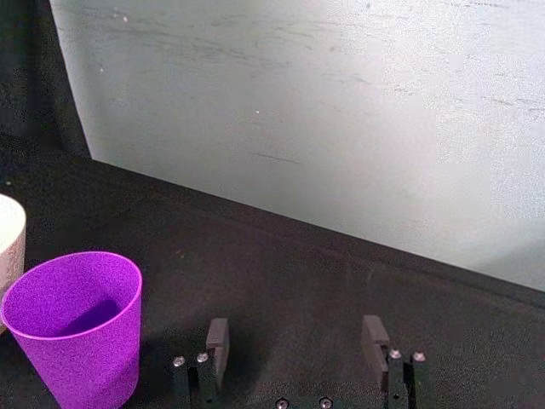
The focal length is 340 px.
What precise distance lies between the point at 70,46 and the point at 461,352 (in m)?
0.97

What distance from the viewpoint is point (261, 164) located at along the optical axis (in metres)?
0.75

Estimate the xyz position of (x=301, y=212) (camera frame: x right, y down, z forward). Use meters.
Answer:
(0.068, 0.017, 0.766)

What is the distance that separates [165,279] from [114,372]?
13.4 centimetres

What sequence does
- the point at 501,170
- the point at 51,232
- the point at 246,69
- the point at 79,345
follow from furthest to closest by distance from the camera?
1. the point at 246,69
2. the point at 501,170
3. the point at 51,232
4. the point at 79,345

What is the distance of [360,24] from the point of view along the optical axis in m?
0.56

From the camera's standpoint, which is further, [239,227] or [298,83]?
[298,83]

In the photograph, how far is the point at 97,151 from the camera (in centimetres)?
92.2

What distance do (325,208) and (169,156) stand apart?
1.334ft

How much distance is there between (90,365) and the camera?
16.3cm

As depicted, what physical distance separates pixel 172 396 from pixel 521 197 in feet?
2.10

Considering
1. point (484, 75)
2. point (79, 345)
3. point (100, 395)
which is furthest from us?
point (484, 75)

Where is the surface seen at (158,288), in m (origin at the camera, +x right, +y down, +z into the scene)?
(-0.103, 0.076, 0.305)

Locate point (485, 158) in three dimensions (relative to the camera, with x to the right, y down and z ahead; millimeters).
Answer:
(373, -82, 581)

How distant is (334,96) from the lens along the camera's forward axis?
62.9 centimetres

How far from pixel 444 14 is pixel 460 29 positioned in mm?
35

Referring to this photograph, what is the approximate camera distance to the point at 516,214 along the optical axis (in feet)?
1.97

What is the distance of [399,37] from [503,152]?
10.40 inches

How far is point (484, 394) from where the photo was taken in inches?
9.82

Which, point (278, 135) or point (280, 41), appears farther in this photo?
point (278, 135)

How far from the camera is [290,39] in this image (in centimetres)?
61.2

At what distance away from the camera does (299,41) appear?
609 mm

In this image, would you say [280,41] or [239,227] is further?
[280,41]
